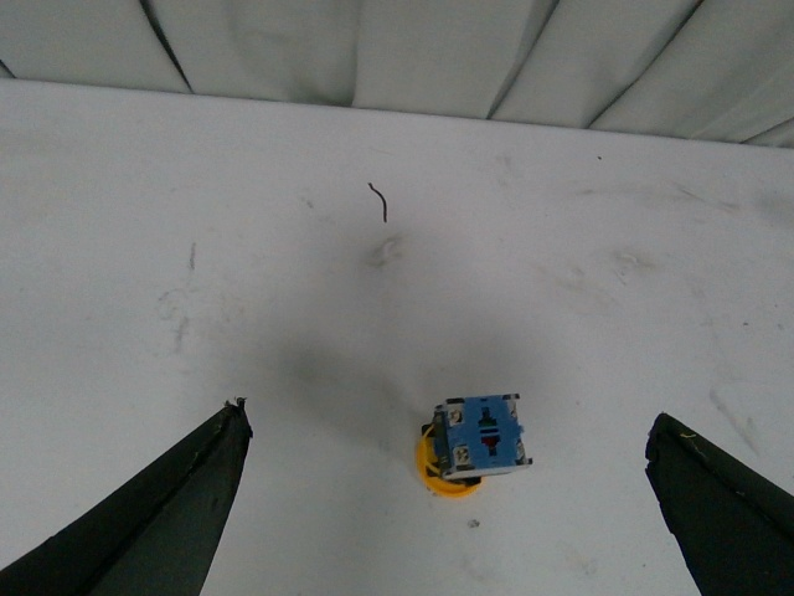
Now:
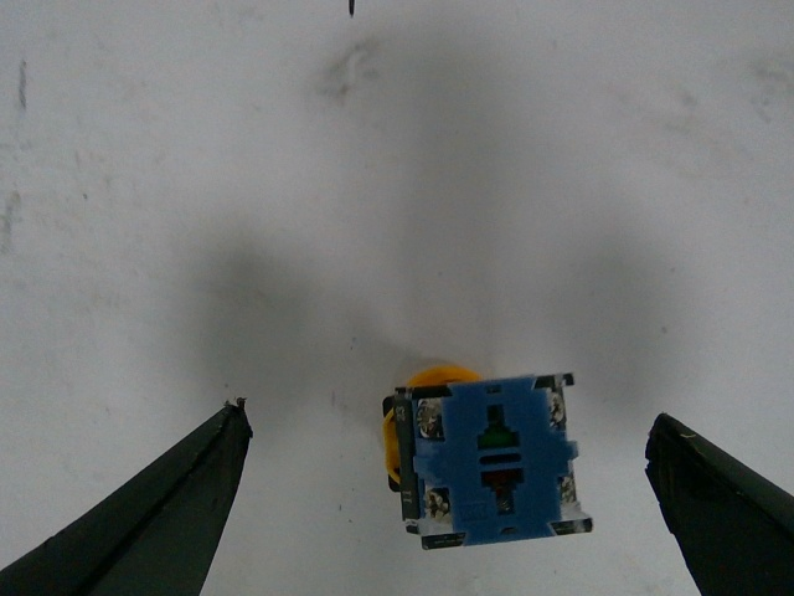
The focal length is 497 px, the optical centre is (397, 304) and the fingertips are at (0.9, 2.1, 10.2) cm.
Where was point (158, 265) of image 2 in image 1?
[270, 361]
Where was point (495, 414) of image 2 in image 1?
[485, 411]
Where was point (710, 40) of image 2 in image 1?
[588, 240]
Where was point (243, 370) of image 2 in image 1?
[324, 426]
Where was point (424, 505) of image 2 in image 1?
[453, 456]
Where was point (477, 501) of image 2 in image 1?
[479, 449]
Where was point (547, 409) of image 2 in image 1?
[508, 409]
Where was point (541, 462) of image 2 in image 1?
[507, 432]
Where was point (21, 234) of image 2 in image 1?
[188, 341]
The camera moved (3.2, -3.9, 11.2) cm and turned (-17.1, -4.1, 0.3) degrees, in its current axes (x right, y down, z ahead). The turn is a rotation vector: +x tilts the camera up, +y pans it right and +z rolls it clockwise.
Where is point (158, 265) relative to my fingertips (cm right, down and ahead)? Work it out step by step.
In image 1: (270, 361)
Lens distortion: small
Without the rotation = (270, 361) rotated by (17.1, 4.1, -0.3) degrees = (306, 212)
Shift in x = 306 − 158 = 148 px
Pixels from centre = 306 − 397 = -91 px
Depth = (focal length × move right − pixels from centre × move ahead) ÷ shift = (497 × 3.2 − (-91) × 11.2) ÷ 148 = (1590.4 − (-1019.2)) ÷ 148 = 2609.6 ÷ 148 = 17.6 cm
Right of the camera = (x − centre x) × depth ÷ focal length = (158 − 397) × 17.6 ÷ 497 = -8.5 cm
Down from the camera = (y − centre y) × depth ÷ focal length = (265 − 304) × 17.6 ÷ 497 = -1.4 cm
Offset = (right, down, depth) − fingertips = (-8.5, -1.4, 17.6) − (0.9, 2.1, 10.2) = (-9.4, -3.5, 7.4) cm
If I closed now, would that point be between the fingertips? no
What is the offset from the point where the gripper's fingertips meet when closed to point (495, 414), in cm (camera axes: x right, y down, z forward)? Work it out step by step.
In image 1: (485, 411)
Lens distortion: small
Without the rotation = (485, 411) rotated by (17.1, 4.1, -0.3) degrees = (521, 261)
Shift in y = 261 − 414 = -153 px
Pixels from centre = 261 − 304 = -43 px
Depth = (focal length × move down − pixels from centre × move ahead) ÷ shift = (497 × (-3.9) − (-43) × 11.2) ÷ (-153) = (-1938.3 − (-481.6)) ÷ (-153) = -1456.7 ÷ (-153) = 9.5 cm
Right of the camera = (x − centre x) × depth ÷ focal length = (495 − 397) × 9.5 ÷ 497 = 1.9 cm
Down from the camera = (y − centre y) × depth ÷ focal length = (414 − 304) × 9.5 ÷ 497 = 2.1 cm
Offset = (right, down, depth) − fingertips = (1.9, 2.1, 9.5) − (0.9, 2.1, 10.2) = (1.0, 0.0, -0.7) cm
If I closed now, would that point be between the fingertips? yes
